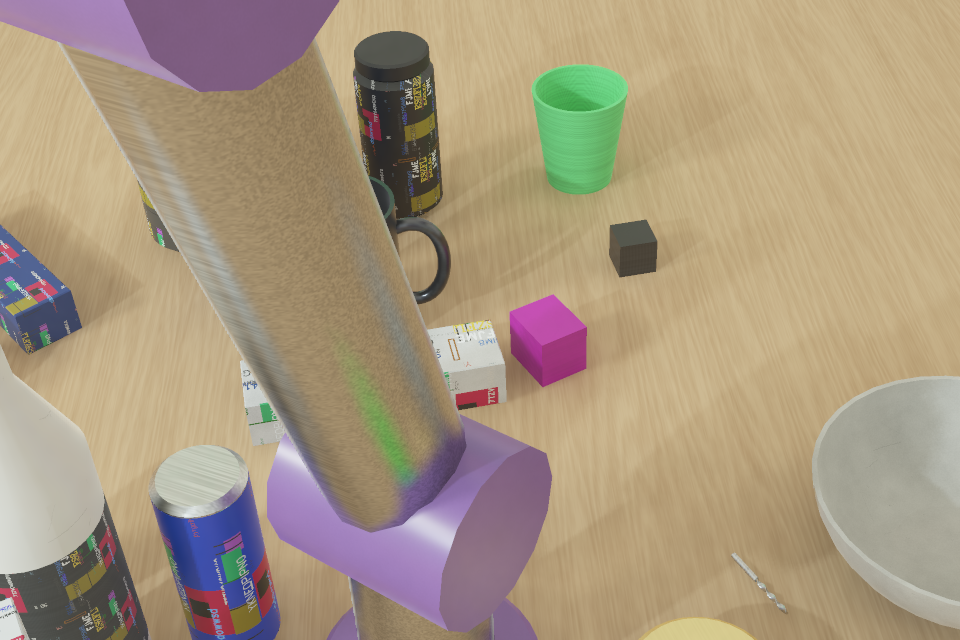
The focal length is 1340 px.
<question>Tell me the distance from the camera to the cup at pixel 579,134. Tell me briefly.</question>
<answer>Approximately 1.084 meters.</answer>
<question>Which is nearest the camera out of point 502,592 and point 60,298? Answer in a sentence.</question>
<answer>That would be point 502,592.</answer>
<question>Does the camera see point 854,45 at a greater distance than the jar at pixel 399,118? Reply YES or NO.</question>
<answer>YES.</answer>
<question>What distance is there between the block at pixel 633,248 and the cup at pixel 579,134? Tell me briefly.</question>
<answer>0.117 meters or so.</answer>
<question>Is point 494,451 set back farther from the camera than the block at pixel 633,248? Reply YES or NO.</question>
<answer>NO.</answer>
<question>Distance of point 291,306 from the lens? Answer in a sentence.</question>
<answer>The depth is 0.470 meters.</answer>
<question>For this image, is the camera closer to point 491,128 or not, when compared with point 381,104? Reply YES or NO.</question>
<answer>NO.</answer>
